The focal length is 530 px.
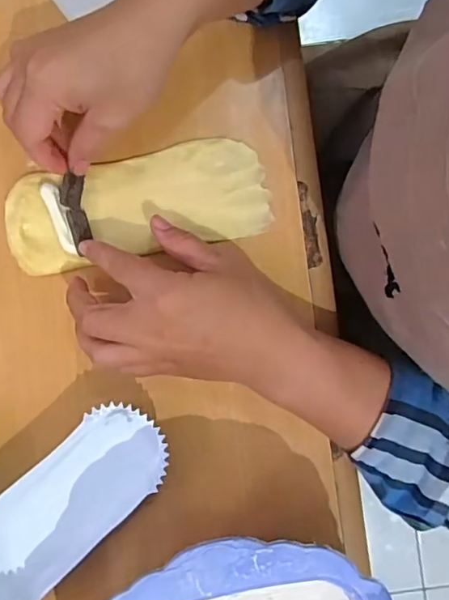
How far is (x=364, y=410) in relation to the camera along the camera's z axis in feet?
1.043

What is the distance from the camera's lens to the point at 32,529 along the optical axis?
1.133 feet

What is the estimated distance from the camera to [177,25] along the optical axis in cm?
28.9

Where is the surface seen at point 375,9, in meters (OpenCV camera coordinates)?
(0.191, -0.367, 0.653)

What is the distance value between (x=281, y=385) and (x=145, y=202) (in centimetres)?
15.1

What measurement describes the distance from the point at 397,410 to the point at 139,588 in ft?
0.563

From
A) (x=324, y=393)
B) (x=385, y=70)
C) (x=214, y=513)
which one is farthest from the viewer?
(x=385, y=70)

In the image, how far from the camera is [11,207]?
0.352 meters

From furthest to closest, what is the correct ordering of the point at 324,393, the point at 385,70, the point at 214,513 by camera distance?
the point at 385,70 → the point at 214,513 → the point at 324,393

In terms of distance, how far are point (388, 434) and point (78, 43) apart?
0.923ft

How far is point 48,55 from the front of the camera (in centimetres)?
27.5

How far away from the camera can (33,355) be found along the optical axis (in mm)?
357

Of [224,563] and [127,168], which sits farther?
[127,168]

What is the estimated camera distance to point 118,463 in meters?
0.349

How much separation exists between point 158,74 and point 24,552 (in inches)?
11.99

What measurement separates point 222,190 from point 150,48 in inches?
4.16

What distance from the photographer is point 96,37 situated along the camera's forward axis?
282 millimetres

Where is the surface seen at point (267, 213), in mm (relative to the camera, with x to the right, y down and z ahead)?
(29, -59, 362)

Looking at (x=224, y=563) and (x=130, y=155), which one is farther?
(x=130, y=155)

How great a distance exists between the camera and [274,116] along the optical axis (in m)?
0.369

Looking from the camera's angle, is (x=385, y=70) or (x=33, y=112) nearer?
(x=33, y=112)

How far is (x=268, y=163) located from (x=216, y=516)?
0.237m

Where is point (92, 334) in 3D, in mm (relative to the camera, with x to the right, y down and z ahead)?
(-76, 20, 310)
